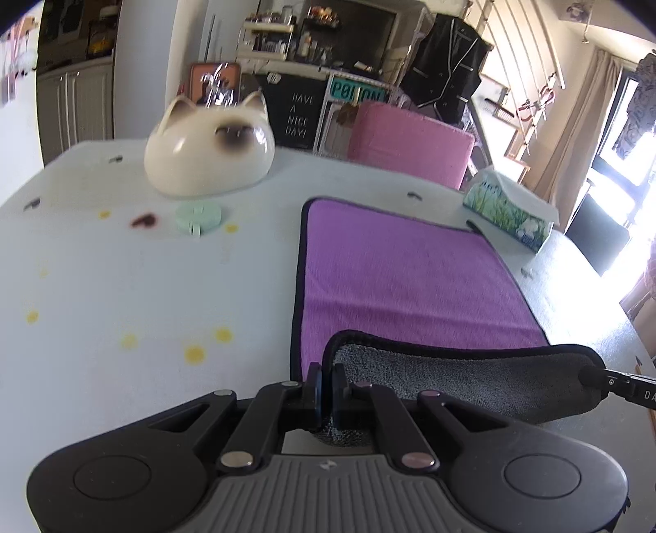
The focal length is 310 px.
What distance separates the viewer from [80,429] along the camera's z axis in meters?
0.131

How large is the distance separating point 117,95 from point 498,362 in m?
2.332

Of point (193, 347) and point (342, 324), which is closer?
point (193, 347)

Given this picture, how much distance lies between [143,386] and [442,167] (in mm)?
1873

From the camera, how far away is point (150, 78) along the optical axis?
50.67 inches

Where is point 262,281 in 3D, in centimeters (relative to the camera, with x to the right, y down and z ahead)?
(-5.5, -1.4, 25.8)

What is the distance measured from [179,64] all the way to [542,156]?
3.063 meters

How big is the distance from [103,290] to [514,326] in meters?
0.405

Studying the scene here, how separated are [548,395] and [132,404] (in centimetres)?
29.8

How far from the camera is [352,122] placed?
5.364 ft

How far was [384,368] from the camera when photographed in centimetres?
17.5

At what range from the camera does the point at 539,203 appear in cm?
43.6

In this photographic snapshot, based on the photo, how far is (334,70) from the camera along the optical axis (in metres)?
1.433

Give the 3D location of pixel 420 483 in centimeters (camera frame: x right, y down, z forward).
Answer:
(1.9, 3.7, 5.1)

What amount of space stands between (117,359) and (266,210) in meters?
0.231

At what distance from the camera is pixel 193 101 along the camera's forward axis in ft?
0.941

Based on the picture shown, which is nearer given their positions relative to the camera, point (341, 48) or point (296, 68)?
point (296, 68)

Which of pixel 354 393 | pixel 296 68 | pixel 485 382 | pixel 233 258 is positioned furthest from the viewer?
pixel 296 68

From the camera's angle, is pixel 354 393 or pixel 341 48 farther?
pixel 341 48

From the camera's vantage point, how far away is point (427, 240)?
0.366m

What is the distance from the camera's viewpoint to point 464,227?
44.3 centimetres

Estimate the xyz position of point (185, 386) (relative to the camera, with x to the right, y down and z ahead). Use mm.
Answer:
(-91, 56, 177)

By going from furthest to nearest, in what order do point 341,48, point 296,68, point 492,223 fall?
1. point 341,48
2. point 296,68
3. point 492,223
